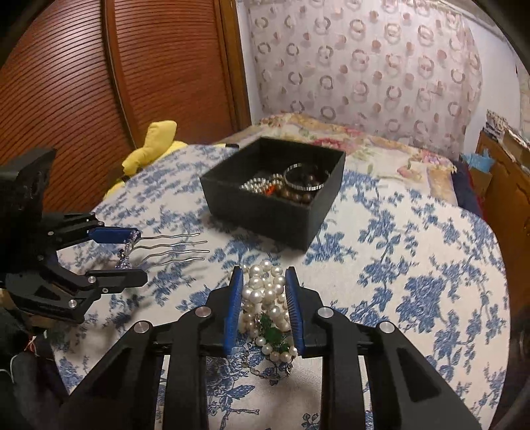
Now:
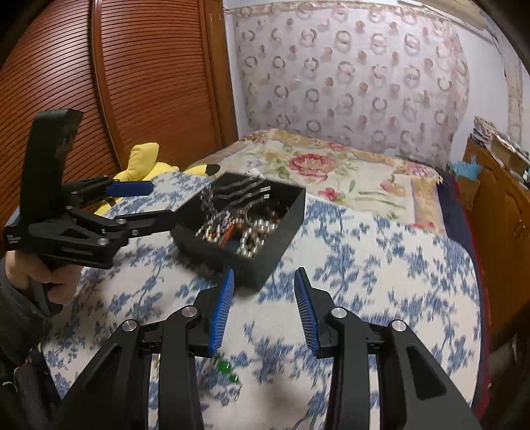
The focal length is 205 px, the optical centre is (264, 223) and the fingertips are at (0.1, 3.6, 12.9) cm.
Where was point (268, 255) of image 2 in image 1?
[317, 211]
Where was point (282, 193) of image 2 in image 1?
[320, 158]
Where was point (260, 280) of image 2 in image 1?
[309, 239]
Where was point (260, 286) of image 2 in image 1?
[306, 247]
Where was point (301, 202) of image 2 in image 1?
[341, 166]
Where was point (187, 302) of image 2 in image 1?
[224, 267]
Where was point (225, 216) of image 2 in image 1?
[262, 178]
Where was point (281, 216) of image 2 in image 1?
[320, 180]
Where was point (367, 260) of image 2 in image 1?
[406, 225]
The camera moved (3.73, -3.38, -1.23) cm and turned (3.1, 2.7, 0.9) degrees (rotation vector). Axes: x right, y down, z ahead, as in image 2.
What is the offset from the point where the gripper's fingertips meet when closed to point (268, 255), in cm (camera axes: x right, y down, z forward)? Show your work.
Same point in image 1: (317, 211)
Lens distortion: small
Corrected for the turn = (317, 211) rotated by (-3.1, -2.7, -0.9) degrees = (307, 221)
Shift in x = 307 - 268 = 39 px
Pixels from centre = 307 - 264 = 43 px
Depth = (focal length * move right - pixels from centre * move ahead) / shift = (205 * 3.73 - 43 * (-1.23)) / 39 = (764.65 - (-52.89)) / 39 = 817.54 / 39 = 21.0 cm
Right of the camera ≈ 0.5 cm
Down from the camera ≈ 3.4 cm
From the fingertips = (right, down, depth) - fingertips = (0.5, 3.4, 21.0) - (0.1, 3.6, 12.9) = (0.4, -0.2, 8.1) cm
Between the fingers? no
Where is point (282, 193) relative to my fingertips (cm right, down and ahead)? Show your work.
Same point in image 1: (320, 158)
Lens distortion: too large to triangulate
Depth by eye ≈ 27.2 cm
Right of the camera = (x - centre x) * depth / focal length = (282 - 264) * 27.2 / 205 = 2.4 cm
Down from the camera = (y - centre y) * depth / focal length = (193 - 223) * 27.2 / 205 = -4.0 cm
From the fingertips = (right, down, depth) - fingertips = (2.4, -4.0, 27.2) - (0.1, 3.6, 12.9) = (2.3, -7.6, 14.3) cm
Between the fingers? no
